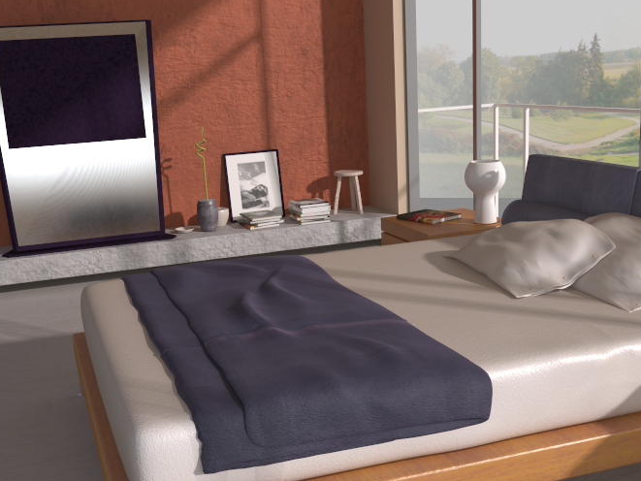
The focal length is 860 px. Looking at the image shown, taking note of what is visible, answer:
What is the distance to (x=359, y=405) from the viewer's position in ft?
7.90

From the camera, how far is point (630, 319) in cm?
297

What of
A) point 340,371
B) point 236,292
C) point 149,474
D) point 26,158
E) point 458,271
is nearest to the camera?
point 149,474

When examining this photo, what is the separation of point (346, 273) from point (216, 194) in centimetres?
336

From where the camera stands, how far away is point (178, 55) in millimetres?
6704

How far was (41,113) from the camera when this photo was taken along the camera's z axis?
6.03 metres

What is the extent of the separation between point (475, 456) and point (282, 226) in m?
4.26

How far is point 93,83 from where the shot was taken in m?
6.12

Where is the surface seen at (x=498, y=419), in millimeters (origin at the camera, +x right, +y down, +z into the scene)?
(544, 546, 2618)

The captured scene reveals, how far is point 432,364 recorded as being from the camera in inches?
102

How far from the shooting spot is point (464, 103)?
2341 cm

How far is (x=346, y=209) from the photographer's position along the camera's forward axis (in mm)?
7289

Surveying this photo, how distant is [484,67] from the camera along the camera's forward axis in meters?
23.1

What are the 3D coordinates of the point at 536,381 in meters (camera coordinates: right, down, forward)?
(0.66, 0.43, 2.64)

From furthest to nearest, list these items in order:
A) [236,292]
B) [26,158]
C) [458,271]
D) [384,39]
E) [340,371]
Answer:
1. [384,39]
2. [26,158]
3. [458,271]
4. [236,292]
5. [340,371]

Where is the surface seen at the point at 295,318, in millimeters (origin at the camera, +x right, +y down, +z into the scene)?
(-90, 279, 3062)

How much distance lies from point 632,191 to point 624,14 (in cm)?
1962

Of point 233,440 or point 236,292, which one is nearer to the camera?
point 233,440

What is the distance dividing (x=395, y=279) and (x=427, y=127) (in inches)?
813

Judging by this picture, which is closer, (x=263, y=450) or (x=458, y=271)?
(x=263, y=450)

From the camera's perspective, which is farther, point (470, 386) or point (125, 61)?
point (125, 61)

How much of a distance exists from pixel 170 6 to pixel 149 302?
3794 mm

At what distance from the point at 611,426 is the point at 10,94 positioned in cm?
472
